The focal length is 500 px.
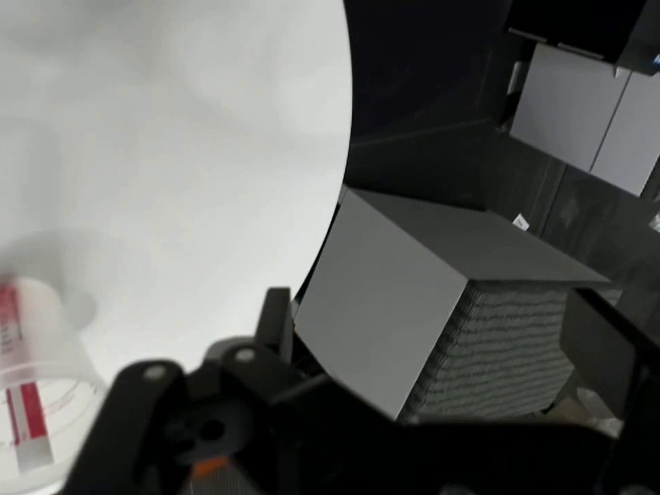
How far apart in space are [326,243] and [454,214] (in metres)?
0.454

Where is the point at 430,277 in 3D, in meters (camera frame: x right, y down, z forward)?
(0.234, 0.070, 1.179)

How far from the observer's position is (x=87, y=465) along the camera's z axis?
0.083m

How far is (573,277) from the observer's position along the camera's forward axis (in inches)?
53.95

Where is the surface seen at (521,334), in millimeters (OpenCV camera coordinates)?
(492, 224, 1297)

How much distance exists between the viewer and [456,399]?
1296mm

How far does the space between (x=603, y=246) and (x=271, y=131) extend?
2.774 meters

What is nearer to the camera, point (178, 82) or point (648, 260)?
point (178, 82)

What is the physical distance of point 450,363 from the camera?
116.4 cm

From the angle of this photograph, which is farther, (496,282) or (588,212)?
(588,212)

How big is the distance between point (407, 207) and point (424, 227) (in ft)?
0.478

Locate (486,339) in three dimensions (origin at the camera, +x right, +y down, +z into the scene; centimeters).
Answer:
(37.2, 22.0, 120.1)

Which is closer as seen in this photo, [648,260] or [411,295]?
[411,295]

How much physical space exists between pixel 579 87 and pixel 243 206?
1258 mm

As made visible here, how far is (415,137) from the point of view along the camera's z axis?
150.2cm

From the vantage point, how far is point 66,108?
0.301 meters

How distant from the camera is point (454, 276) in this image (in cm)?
112.2

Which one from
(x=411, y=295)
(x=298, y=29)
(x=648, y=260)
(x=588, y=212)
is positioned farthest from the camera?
(x=648, y=260)

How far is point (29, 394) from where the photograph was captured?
343 millimetres

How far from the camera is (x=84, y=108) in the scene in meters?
0.307

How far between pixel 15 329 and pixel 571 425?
12.51 inches

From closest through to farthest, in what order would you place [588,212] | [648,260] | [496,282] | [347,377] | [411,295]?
1. [496,282]
2. [411,295]
3. [347,377]
4. [588,212]
5. [648,260]

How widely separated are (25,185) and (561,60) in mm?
1414
